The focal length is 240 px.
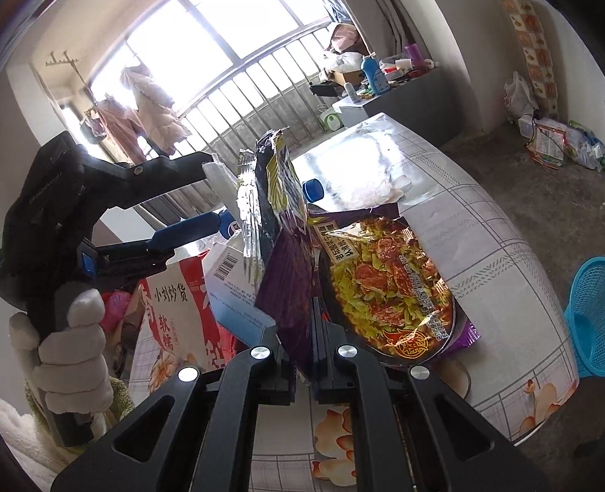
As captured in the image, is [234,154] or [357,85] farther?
[234,154]

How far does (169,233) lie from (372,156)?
0.322 metres

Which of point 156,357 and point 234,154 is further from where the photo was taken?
point 234,154

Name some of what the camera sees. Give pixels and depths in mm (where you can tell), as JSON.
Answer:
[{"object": "tabletop", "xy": [494, 242], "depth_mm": 154}, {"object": "purple snack bag", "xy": [288, 288]}, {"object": "blue basket", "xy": [589, 315]}]

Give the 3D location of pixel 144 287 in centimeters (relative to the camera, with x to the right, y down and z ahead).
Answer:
(-21.5, 5.5, 26.4)

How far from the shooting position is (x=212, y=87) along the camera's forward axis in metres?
1.769

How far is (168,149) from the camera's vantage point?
5.653 feet

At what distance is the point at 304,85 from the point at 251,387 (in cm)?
244.2

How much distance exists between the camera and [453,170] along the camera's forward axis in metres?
0.245

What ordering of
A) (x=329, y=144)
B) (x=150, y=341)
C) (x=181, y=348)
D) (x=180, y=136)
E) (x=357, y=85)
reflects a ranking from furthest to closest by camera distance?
1. (x=180, y=136)
2. (x=357, y=85)
3. (x=329, y=144)
4. (x=150, y=341)
5. (x=181, y=348)

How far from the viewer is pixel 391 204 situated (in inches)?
9.96

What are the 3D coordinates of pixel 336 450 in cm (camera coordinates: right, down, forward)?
(2.4, 14.3, 11.7)

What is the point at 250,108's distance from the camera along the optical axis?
198.8 cm

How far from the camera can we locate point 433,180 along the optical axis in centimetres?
24.4

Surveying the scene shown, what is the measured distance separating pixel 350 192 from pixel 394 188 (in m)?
0.066

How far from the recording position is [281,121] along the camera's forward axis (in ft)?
6.950

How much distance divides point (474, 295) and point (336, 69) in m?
1.620

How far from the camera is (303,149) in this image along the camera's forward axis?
2141mm
